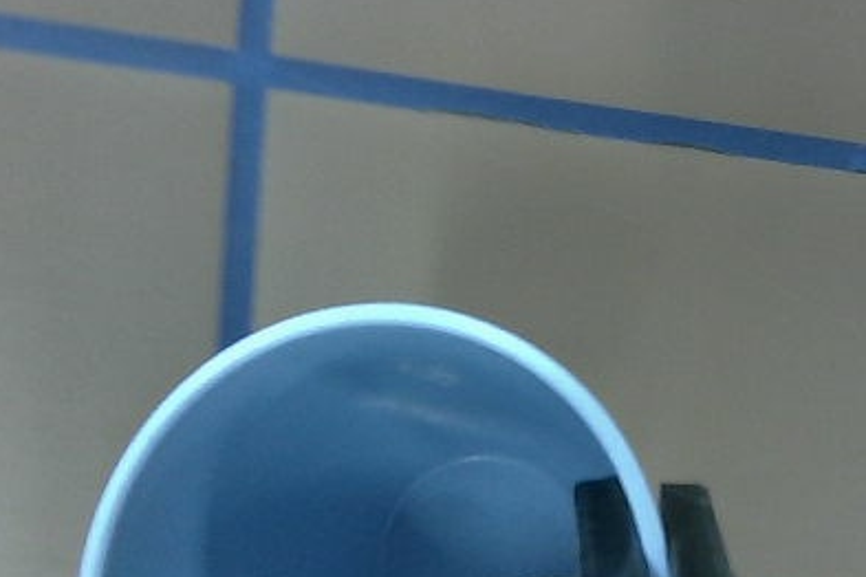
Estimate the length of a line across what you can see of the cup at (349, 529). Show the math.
Physical size ≈ 8.6 cm
Edge pixels: (84, 550), (655, 505)
Size in pixels = √((655 − 84)² + (550 − 505)²) = 573 px
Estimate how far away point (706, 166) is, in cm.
33.1
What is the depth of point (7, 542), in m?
0.292
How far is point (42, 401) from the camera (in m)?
0.292
